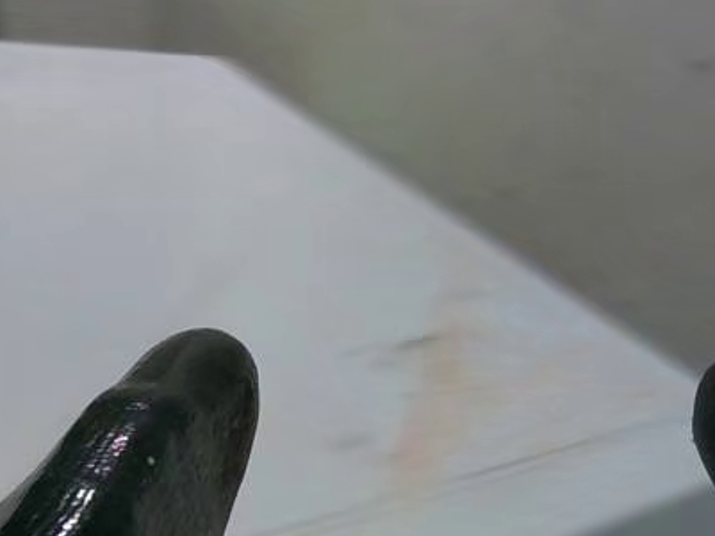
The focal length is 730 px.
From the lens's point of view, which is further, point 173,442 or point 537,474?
point 537,474

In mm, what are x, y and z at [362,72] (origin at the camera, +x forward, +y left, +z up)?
(939, -9, 249)

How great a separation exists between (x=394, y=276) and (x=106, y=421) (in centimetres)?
31.1

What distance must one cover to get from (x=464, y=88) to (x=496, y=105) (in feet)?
0.150

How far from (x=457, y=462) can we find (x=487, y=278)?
6.22 inches

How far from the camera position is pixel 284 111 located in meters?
0.753

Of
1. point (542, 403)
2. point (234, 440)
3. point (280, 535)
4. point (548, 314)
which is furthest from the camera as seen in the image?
point (548, 314)

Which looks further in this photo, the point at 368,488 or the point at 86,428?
the point at 368,488

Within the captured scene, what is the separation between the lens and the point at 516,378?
290 mm

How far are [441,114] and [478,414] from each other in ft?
2.015

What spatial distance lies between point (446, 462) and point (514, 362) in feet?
0.250

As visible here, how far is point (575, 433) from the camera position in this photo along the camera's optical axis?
10.09 inches

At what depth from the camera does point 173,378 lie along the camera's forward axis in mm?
83

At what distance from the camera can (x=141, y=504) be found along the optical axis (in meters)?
0.066

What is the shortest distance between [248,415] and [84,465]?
34 mm

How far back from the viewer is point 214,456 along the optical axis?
0.084 m

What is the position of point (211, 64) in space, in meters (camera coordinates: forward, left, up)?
(0.858, 0.165, 0.231)

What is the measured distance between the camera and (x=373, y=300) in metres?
0.351

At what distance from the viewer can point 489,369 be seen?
0.296 metres

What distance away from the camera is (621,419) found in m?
0.265

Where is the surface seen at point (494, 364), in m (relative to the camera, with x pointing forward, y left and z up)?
(0.300, -0.058, -0.041)

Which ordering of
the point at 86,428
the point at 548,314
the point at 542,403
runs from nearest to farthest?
the point at 86,428
the point at 542,403
the point at 548,314
